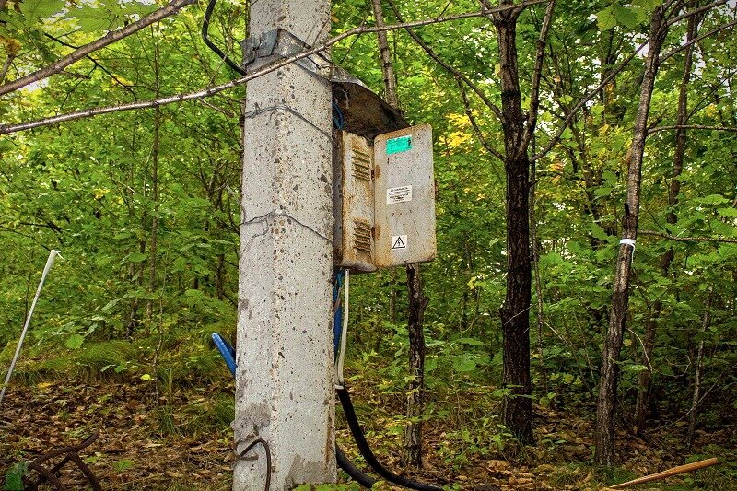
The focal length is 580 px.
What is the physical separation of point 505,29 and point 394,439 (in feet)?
12.5

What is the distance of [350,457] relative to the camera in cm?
468

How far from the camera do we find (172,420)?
5.02 m

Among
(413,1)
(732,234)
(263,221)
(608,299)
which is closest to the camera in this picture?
(263,221)

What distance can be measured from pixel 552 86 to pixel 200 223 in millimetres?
5263

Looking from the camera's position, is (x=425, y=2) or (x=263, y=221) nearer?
(x=263, y=221)

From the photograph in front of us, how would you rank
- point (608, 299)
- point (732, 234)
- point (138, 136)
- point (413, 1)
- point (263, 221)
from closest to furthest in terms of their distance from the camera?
1. point (263, 221)
2. point (732, 234)
3. point (608, 299)
4. point (138, 136)
5. point (413, 1)

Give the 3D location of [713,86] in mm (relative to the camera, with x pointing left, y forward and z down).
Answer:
(-3755, 6336, -1735)

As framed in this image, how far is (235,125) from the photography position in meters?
6.85

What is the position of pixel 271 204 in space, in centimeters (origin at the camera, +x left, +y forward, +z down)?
(41, 248, -17)

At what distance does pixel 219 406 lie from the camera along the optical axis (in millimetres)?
5230

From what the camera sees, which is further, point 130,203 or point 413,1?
point 413,1

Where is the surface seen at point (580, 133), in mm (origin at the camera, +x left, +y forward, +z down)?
(-2467, 6762, -1306)

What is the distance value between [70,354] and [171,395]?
1558 millimetres

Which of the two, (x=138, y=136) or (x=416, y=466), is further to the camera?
(x=138, y=136)

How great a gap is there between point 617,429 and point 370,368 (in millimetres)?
2905

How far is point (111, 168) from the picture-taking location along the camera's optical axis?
7.27 meters

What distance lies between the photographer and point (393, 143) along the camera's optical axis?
9.93ft

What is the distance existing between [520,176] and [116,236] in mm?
3576

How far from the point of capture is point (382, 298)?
344 inches

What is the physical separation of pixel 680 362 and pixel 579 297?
2.82 metres

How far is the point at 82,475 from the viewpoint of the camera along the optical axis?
3562 mm

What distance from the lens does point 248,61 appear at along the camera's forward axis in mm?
2697
